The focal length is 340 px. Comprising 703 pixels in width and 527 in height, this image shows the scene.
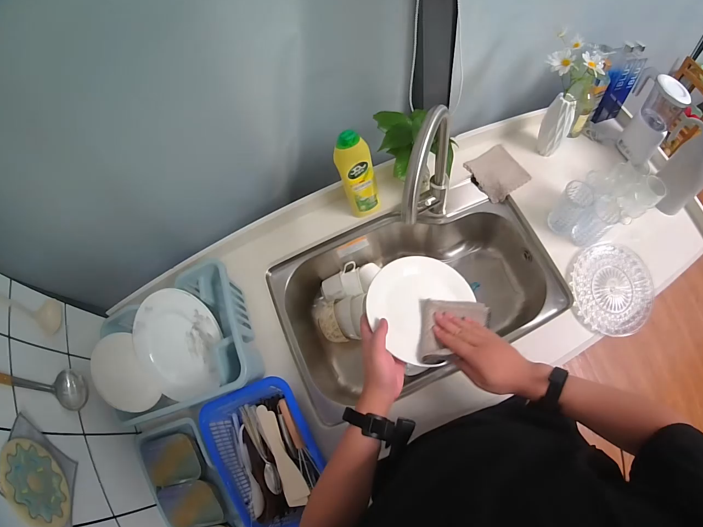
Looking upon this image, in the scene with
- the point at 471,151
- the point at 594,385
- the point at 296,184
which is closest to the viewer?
the point at 594,385

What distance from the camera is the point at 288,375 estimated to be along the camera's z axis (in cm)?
69.1

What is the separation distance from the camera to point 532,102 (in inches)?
34.95

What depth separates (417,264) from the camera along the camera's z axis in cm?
58.7

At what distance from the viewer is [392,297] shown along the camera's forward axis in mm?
552

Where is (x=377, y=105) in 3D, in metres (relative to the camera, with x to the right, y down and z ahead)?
(0.051, -0.392, 0.776)

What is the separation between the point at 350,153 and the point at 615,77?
73.1 cm

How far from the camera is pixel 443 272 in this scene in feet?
1.896

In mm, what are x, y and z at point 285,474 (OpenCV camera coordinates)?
(-148, 401, 554)

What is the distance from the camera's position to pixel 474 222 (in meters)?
0.762

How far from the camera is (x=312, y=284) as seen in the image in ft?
2.977

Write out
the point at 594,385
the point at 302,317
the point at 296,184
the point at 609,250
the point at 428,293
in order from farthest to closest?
the point at 296,184
the point at 302,317
the point at 609,250
the point at 428,293
the point at 594,385

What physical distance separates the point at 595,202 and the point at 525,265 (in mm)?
244

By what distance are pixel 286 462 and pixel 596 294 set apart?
0.755 meters

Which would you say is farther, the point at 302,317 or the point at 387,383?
the point at 302,317

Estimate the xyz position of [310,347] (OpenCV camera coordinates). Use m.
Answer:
(-0.114, 0.220, 0.879)

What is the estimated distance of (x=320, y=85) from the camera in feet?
2.307

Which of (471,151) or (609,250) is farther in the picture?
(471,151)

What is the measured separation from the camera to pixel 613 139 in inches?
27.94

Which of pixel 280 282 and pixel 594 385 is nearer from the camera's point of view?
pixel 594 385

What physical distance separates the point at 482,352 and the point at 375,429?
19.5 centimetres

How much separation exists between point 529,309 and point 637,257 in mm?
314

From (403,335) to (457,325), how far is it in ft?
0.287
